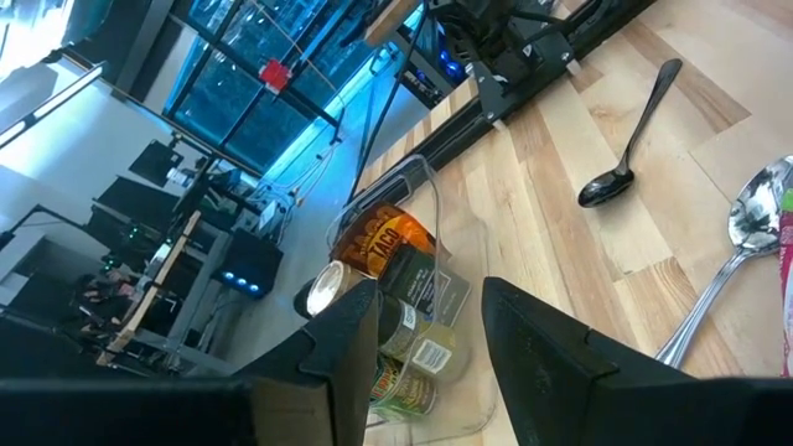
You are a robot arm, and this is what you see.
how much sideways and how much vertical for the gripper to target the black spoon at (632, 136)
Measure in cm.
Translate 19.6 centimeters right and 1.0 centimeters up.

